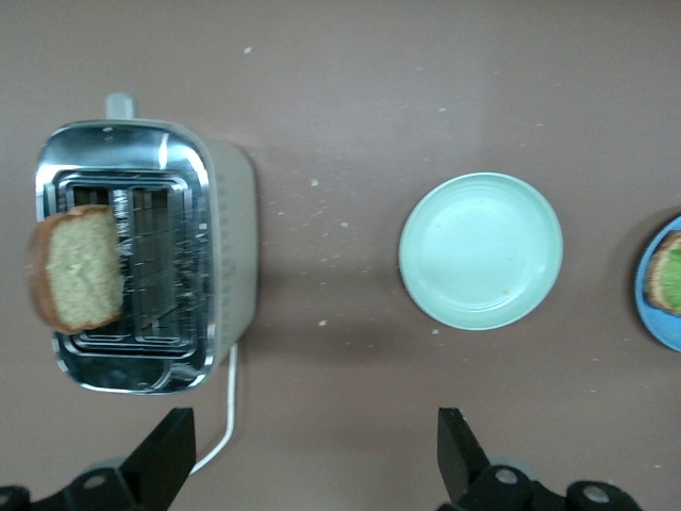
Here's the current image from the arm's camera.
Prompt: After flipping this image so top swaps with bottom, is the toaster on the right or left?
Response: Left

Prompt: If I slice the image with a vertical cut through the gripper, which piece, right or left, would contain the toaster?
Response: Left

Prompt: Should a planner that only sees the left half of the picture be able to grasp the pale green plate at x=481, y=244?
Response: No

